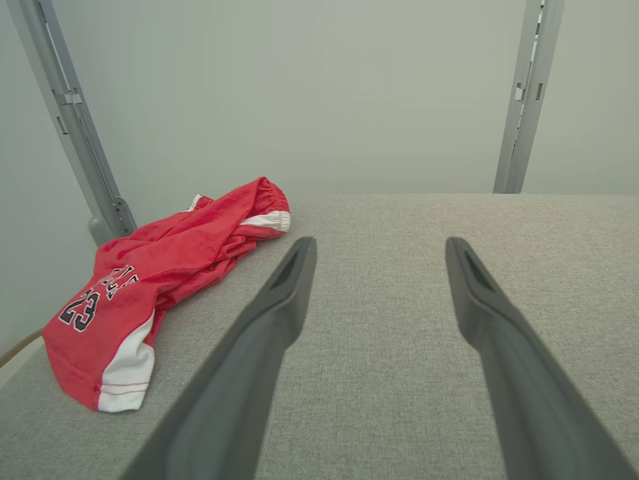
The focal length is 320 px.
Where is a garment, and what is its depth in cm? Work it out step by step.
Pixel: (181, 252)
Endpoints: (65, 392), (234, 189)
Size in pixels = sqrt((234 - 65)^2 + (392 - 189)^2) = 264 px
Actual size: about 23.0 cm
Distance from the camera = focal length * actual size / size in pixels = 320 * 23.0 / 264 = 27.9 cm
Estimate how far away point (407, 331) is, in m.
0.259
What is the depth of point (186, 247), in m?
0.314
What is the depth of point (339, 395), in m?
0.218
